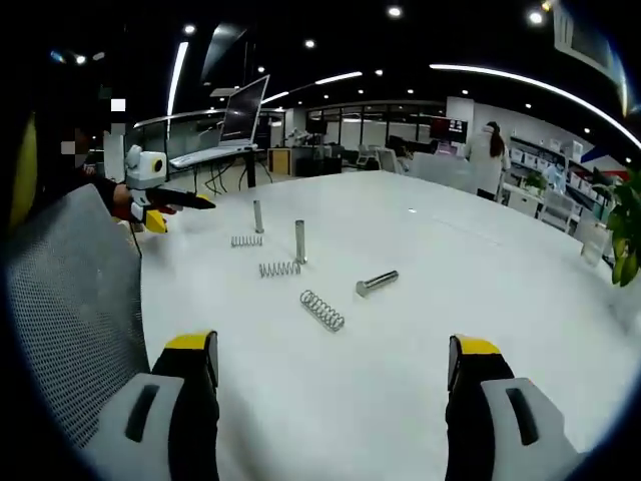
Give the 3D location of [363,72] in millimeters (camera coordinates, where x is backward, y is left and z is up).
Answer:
(-3471, -746, 3752)

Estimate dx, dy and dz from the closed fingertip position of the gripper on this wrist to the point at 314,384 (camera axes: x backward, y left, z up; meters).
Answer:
(-0.009, 0.015, -0.044)

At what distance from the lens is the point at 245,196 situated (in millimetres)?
589

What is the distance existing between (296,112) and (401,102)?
3211mm

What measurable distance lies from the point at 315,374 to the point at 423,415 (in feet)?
0.30

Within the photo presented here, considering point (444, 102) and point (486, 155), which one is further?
point (444, 102)

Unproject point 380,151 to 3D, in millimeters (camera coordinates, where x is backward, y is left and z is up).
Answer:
(-2316, -612, 1105)

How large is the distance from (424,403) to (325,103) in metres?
7.09

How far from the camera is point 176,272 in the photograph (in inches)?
9.67

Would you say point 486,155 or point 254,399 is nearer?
point 254,399

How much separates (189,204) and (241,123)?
1.485 ft

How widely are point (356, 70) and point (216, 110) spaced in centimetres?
396.0

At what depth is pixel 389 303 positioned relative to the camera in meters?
0.22

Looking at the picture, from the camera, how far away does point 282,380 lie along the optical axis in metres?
0.14

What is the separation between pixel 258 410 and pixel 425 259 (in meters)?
0.29

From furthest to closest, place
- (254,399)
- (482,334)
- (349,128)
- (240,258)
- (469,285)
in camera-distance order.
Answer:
1. (349,128)
2. (240,258)
3. (469,285)
4. (482,334)
5. (254,399)

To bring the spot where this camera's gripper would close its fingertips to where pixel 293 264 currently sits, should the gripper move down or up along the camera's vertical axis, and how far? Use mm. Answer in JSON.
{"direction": "up", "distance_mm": 35}

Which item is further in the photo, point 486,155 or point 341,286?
point 486,155

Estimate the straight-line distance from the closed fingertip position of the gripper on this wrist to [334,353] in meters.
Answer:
0.05

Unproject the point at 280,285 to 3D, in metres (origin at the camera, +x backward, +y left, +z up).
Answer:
(-0.242, 0.057, -0.048)

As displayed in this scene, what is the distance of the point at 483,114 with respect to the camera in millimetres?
3544

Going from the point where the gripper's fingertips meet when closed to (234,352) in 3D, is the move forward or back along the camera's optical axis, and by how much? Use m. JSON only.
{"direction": "forward", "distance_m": 0.028}

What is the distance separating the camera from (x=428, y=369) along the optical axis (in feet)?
0.47

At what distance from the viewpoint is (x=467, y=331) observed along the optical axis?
0.569ft

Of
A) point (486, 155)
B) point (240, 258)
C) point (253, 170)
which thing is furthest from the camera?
point (486, 155)

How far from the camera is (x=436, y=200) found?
63.8 cm

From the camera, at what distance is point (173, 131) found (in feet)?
13.44
